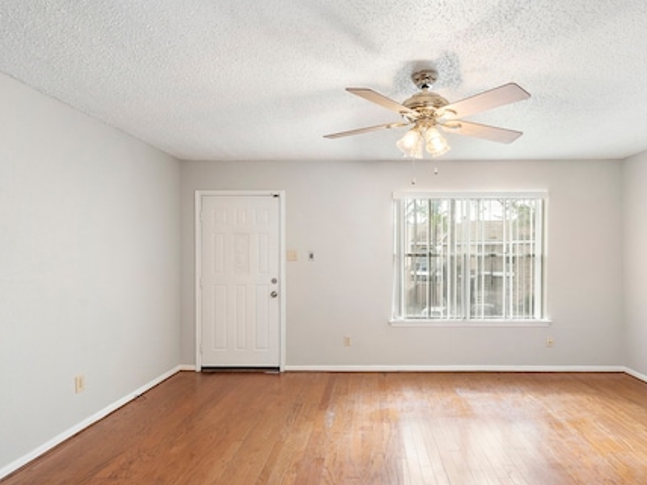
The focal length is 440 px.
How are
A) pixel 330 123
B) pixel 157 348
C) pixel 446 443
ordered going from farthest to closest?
pixel 157 348 > pixel 330 123 > pixel 446 443

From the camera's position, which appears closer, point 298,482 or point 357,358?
point 298,482

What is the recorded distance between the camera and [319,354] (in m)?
5.05

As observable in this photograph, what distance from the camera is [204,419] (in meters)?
3.70

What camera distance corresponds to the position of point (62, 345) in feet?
11.1

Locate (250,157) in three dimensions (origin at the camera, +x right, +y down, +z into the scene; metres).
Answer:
(-0.77, -0.93, 5.01)

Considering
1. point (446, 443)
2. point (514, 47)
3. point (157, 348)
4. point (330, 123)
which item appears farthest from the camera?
point (157, 348)

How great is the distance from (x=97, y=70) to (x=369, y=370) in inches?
148

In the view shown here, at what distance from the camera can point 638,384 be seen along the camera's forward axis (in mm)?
4136

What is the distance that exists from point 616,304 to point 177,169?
516cm

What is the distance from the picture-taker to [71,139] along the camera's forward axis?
3.53m

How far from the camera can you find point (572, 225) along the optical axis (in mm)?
4698

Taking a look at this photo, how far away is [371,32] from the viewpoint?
215 cm

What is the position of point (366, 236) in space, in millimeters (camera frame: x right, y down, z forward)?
(510, -68, 4997)

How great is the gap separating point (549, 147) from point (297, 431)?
352 cm

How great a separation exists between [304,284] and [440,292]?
156cm

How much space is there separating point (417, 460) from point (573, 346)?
291cm

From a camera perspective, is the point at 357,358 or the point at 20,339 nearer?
the point at 20,339

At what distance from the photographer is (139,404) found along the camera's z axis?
4.13 metres

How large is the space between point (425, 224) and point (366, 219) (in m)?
0.69

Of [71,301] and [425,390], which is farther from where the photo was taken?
[425,390]

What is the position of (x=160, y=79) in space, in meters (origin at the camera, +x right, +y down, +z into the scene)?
(-0.98, -1.01, 2.91)

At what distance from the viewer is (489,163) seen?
4.86 m
